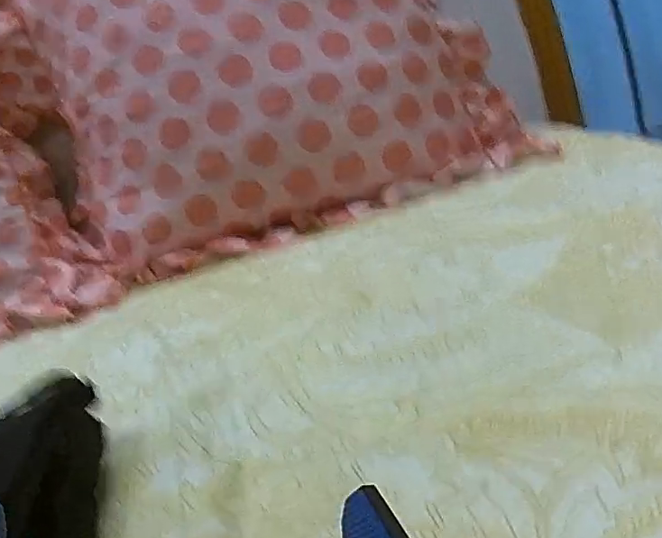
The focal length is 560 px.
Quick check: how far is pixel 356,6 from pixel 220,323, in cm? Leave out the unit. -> 30
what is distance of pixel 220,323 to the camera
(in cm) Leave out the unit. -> 35
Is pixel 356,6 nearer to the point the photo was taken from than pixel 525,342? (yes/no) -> No.
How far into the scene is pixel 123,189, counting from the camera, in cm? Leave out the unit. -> 47
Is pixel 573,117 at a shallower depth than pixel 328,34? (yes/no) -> No.
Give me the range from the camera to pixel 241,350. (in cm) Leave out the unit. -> 31
